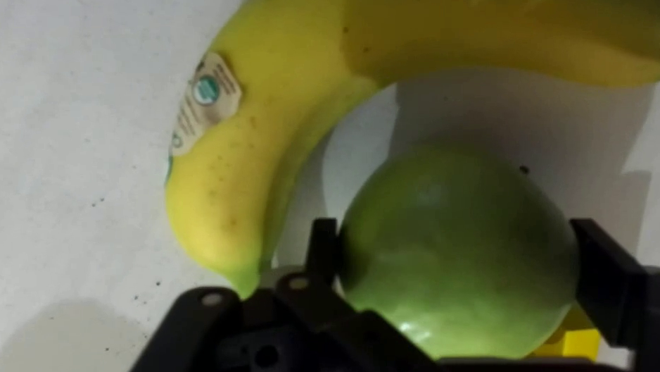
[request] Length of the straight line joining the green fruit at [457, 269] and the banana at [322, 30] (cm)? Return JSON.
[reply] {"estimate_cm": 7.3}
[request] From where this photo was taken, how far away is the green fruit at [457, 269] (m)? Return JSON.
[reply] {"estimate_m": 0.136}
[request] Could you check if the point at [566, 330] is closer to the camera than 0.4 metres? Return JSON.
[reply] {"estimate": true}
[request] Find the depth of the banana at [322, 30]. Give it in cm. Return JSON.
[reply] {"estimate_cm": 13.8}
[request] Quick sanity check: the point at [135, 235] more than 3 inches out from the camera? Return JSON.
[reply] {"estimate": true}
